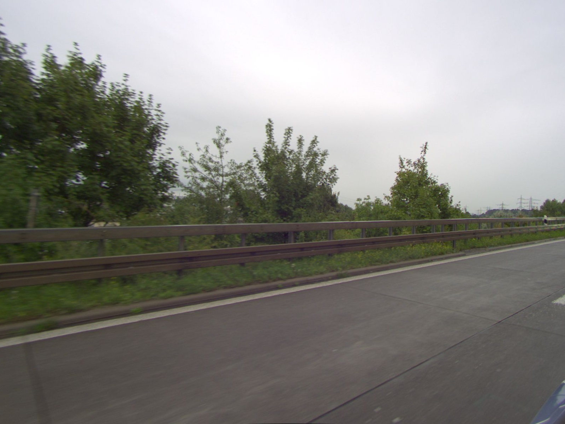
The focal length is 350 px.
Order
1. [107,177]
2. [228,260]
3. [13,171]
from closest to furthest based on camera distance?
[228,260] < [13,171] < [107,177]

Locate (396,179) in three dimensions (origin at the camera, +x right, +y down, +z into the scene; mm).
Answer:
(8363, -2287, 25389)

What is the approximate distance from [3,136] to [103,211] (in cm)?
349

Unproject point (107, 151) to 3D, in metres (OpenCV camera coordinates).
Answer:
(-5.28, -1.78, 10.73)

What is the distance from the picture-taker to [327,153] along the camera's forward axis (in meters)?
15.7

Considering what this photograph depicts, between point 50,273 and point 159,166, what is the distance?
7607mm

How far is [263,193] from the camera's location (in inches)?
620

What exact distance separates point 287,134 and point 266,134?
990 millimetres

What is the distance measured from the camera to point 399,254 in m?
9.82

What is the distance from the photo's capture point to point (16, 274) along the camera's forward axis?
186 inches

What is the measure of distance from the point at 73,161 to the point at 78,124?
3.37 feet

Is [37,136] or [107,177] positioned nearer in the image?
[37,136]

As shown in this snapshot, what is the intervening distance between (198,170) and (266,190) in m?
4.14

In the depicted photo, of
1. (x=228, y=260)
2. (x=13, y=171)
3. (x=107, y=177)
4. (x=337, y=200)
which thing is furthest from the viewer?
(x=337, y=200)

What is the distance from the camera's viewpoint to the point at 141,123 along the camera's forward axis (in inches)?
461

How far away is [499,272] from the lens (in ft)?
26.9

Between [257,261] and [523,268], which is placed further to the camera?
[523,268]

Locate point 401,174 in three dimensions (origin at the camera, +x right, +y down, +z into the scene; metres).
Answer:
(8.17, -2.45, 23.70)

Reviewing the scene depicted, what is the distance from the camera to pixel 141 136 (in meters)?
11.8

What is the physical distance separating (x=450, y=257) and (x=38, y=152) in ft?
39.8

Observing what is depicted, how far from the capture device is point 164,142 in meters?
12.8

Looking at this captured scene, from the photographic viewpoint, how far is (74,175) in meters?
10.1

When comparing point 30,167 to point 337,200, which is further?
point 337,200
